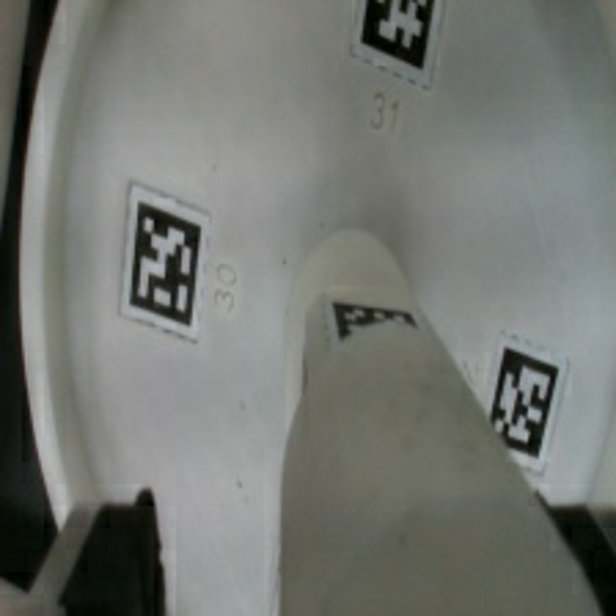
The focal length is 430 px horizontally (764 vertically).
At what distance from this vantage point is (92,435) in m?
0.150

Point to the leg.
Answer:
[400, 441]

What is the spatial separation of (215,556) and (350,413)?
4.25 inches

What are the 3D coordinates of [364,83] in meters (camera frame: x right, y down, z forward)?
(0.016, -0.038, 0.134)

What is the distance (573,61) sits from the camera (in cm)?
13.3

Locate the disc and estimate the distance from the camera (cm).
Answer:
(248,111), 13.5 cm

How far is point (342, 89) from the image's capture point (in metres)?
0.134

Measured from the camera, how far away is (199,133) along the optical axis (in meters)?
0.136

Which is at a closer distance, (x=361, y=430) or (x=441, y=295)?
(x=361, y=430)

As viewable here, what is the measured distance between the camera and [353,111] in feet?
0.443

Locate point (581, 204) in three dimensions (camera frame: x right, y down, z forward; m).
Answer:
(0.086, -0.018, 0.140)

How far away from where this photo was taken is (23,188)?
0.138 m

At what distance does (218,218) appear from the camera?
0.140 metres

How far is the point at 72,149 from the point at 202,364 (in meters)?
0.055

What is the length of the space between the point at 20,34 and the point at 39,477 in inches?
3.37

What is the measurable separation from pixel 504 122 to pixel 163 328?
0.380 ft

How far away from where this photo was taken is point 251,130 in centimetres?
13.6
